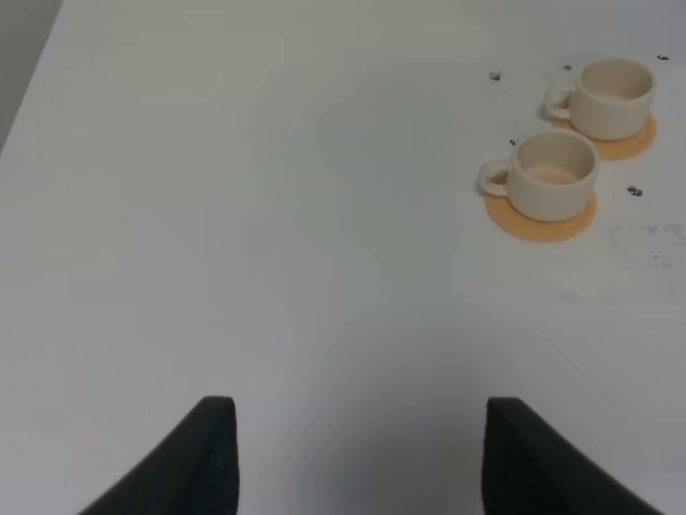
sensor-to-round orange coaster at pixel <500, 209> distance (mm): 416
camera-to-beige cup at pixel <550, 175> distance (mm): 418
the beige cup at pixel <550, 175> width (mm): 53
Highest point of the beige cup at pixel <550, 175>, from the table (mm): 42
